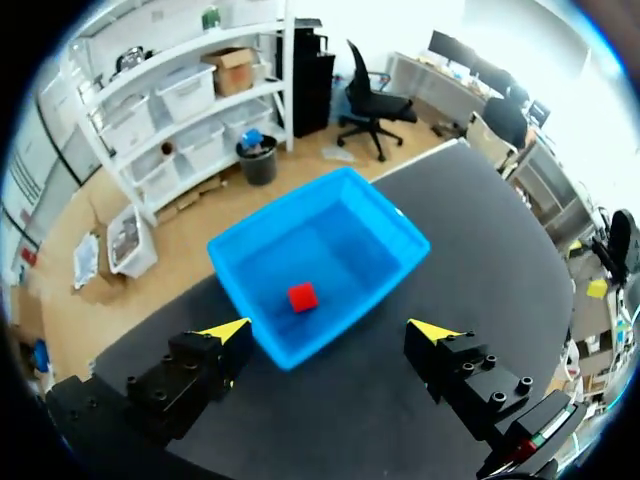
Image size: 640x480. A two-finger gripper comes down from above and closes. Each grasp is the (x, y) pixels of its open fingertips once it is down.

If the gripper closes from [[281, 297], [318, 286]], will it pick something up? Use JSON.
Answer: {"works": true}

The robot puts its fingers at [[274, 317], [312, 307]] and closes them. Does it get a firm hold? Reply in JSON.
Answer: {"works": false, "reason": "finger_hits_object"}

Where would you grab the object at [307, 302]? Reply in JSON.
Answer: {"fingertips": [[284, 307], [321, 294]]}

